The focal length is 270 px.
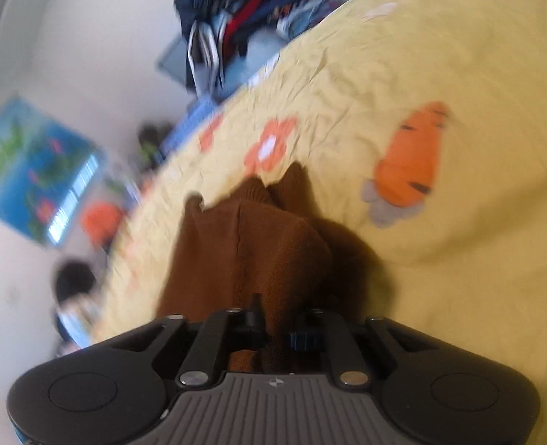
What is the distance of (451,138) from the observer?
0.14 meters

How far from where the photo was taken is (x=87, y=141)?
2.32 m

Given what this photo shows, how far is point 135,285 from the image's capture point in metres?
0.53

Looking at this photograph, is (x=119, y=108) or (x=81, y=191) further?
(x=119, y=108)

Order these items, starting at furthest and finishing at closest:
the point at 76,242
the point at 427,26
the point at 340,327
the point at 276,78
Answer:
the point at 76,242, the point at 276,78, the point at 427,26, the point at 340,327

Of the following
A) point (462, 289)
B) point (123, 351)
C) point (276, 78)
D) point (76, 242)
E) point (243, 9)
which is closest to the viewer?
point (123, 351)

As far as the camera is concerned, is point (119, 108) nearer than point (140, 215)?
No

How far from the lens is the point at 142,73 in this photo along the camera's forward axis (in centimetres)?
224.0

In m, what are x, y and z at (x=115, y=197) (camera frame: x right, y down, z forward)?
(-1.539, -0.261, 2.343)

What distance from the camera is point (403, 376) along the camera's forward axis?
5.3 centimetres

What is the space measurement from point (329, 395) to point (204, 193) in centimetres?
41.2

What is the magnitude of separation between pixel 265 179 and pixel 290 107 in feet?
0.39

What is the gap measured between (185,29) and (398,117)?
2050 mm

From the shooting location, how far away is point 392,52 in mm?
227

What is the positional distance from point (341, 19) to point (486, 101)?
386 mm

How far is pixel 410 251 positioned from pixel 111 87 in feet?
10.65

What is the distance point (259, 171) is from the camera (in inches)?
12.54

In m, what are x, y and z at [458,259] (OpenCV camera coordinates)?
(0.091, 0.017, 0.111)

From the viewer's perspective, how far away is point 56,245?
180.8 cm

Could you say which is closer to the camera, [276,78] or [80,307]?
[276,78]

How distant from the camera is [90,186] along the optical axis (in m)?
2.22

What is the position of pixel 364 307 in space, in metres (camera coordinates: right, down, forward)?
(0.051, 0.046, 0.140)

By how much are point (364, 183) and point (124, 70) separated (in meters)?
3.00
